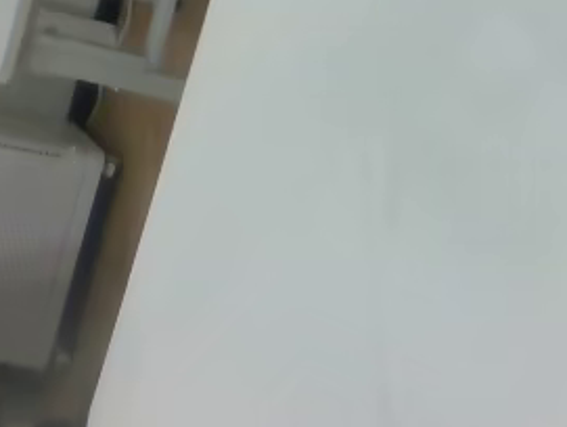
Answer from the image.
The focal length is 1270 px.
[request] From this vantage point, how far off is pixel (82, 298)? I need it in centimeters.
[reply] 305.2 centimeters
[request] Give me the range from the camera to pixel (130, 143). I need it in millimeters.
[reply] 2931 millimeters
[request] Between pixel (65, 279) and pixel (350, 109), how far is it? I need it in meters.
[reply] 2.577 meters
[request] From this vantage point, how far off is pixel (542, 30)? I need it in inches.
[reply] 16.6 inches
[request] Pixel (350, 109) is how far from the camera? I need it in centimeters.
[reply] 52.6 centimeters
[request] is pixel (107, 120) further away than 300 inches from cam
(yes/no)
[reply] No
